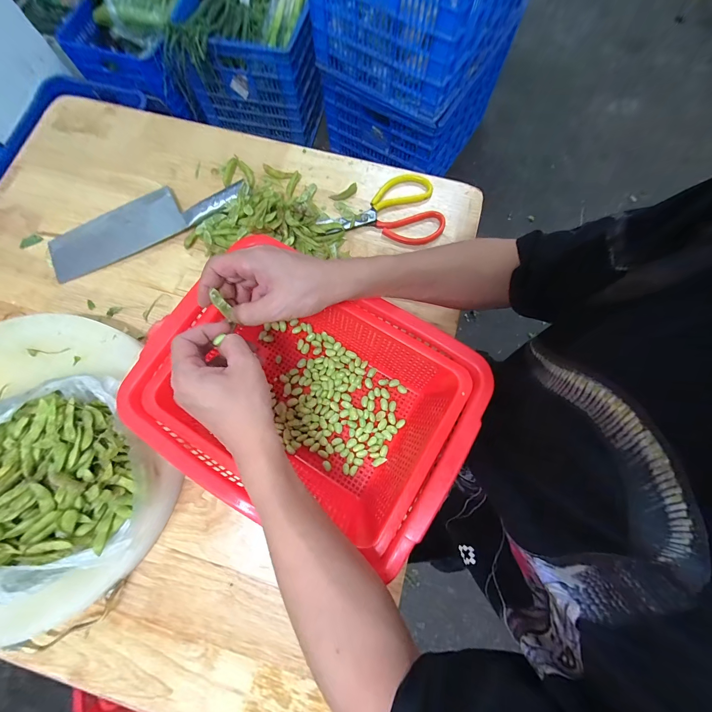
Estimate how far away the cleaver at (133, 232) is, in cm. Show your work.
Endpoints: (53, 269), (242, 181)
True size ≈ 32.4 cm
Apparent size = sqrt((242 - 53)^2 + (269 - 181)^2) = 208 px
Focal length ≈ 310 px
Distance from the camera = focal length * true size / apparent size = 310 * 32.4 / 208 = 48.3 cm
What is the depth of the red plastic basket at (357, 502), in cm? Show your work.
Endpoints: (151, 329), (454, 482)
True size ≈ 40.4 cm
Apparent size = sqrt((454 - 151)^2 + (482 - 329)^2) = 339 px
Distance from the camera = focal length * true size / apparent size = 310 * 40.4 / 339 = 36.9 cm
